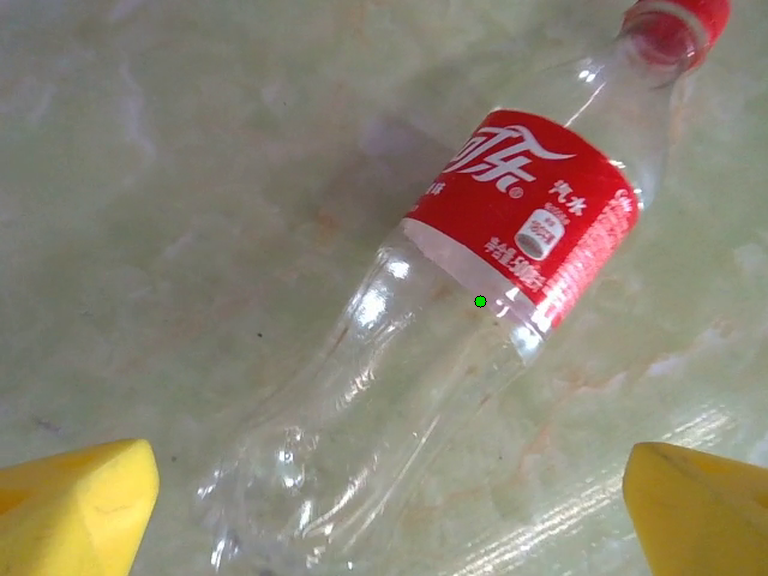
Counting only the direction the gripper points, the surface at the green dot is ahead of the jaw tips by 51 millimetres.
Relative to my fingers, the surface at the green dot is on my right.
